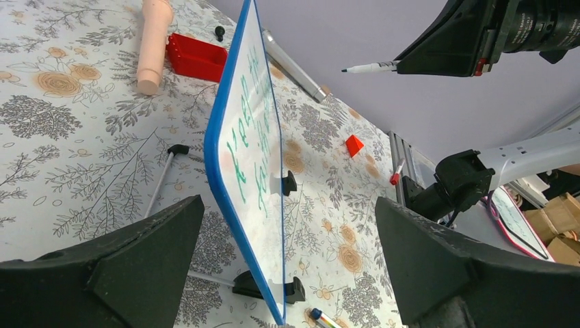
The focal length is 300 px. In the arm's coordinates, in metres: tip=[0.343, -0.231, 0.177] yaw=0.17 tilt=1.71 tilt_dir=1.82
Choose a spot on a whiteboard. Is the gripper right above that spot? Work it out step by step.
Whiteboard: at (242, 153)
Spot straight below the gripper: (252, 243)
Offset right in the picture ~ -0.023 m
Offset up in the picture ~ 0.044 m
Picture right, in the arm's axes = (cos(yaw), sin(yaw)) = (cos(0.17), sin(0.17)) = (0.986, 0.169)
Picture up, in the arm's axes = (-sin(yaw), cos(yaw)) = (-0.169, 0.986)
Move = offset right * picture right + offset up * picture up = -0.023 * (0.986, 0.169) + 0.044 * (-0.169, 0.986) = (-0.030, 0.039) m
Goal = tip + move = (0.343, -0.231) + (-0.030, 0.039) = (0.313, -0.192) m
Distance to move = sqrt((-0.030)**2 + 0.039**2) = 0.049 m
Lined up (within 0.02 m)? 0.049 >= 0.02, so no
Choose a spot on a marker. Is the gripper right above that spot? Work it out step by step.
Marker: at (385, 66)
Spot straight below the gripper: (252, 243)
Offset right in the picture ~ 0.109 m
Offset up in the picture ~ 0.238 m
Picture right, in the arm's axes = (cos(yaw), sin(yaw)) = (cos(0.17), sin(0.17)) = (0.986, 0.169)
Picture up, in the arm's axes = (-sin(yaw), cos(yaw)) = (-0.169, 0.986)
Move = offset right * picture right + offset up * picture up = 0.109 * (0.986, 0.169) + 0.238 * (-0.169, 0.986) = (0.067, 0.253) m
Goal = tip + move = (0.343, -0.231) + (0.067, 0.253) = (0.410, 0.022) m
Distance to move = sqrt(0.067**2 + 0.253**2) = 0.262 m
Lined up (within 0.02 m)? 0.262 >= 0.02, so no
